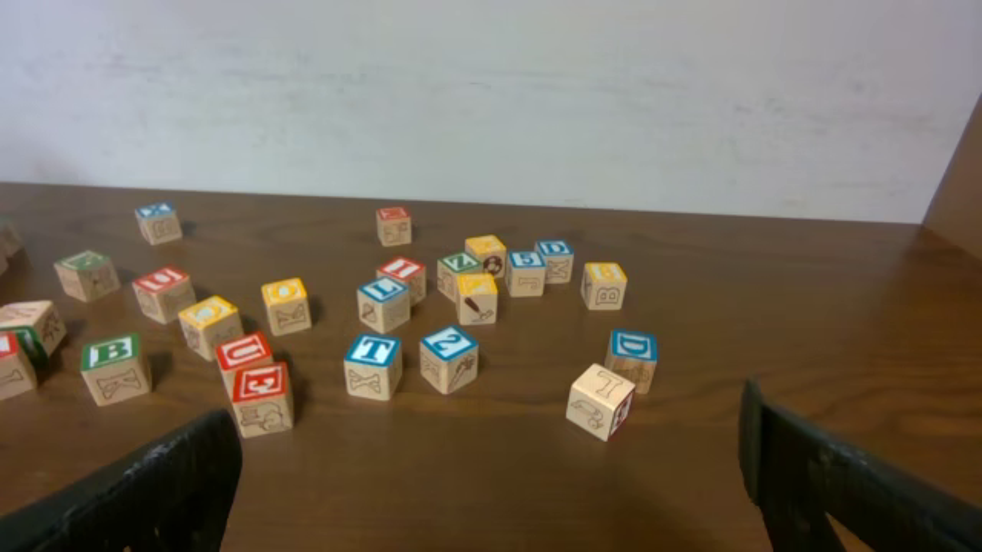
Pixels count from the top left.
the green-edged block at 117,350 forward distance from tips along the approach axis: 0.19m.
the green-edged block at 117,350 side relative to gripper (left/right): Left.
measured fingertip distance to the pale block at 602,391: 0.23m.
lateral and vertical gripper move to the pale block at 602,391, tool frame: Right 0.07m, then down 0.12m.
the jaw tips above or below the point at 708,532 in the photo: Above.
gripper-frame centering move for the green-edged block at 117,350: Left 0.24m, then down 0.10m.
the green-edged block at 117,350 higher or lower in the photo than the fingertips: Higher.
